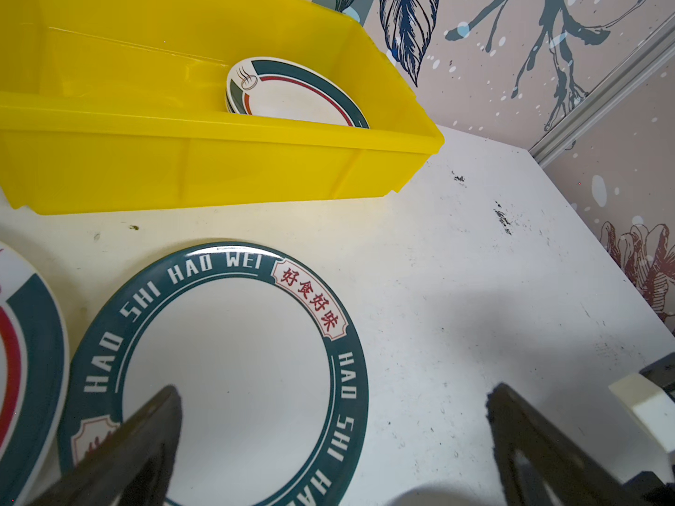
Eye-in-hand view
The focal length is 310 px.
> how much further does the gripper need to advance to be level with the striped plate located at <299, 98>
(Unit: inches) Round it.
Still 14 inches.
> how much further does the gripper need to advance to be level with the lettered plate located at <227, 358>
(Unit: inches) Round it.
Still 4 inches.
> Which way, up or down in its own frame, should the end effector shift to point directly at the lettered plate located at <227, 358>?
Move down.
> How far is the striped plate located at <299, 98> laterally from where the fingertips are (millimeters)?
Estimate: 38 millimeters left.
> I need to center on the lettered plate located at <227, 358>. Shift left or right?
From what I can see, left.
